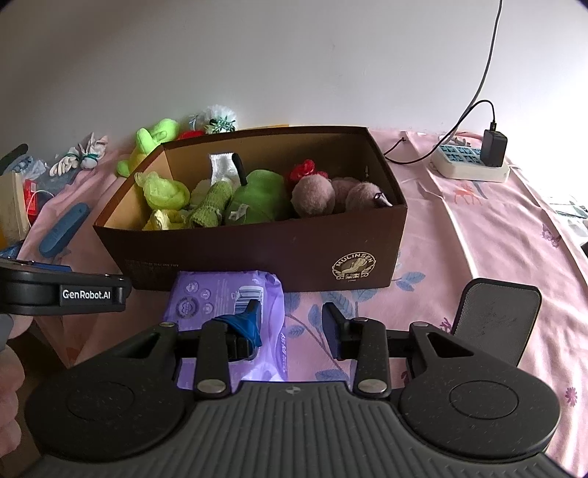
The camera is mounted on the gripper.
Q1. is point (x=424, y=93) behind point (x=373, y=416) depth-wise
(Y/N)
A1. Y.

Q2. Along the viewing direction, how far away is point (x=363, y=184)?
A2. 23.2 centimetres.

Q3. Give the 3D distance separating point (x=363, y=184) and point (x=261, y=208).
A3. 10.8 centimetres.

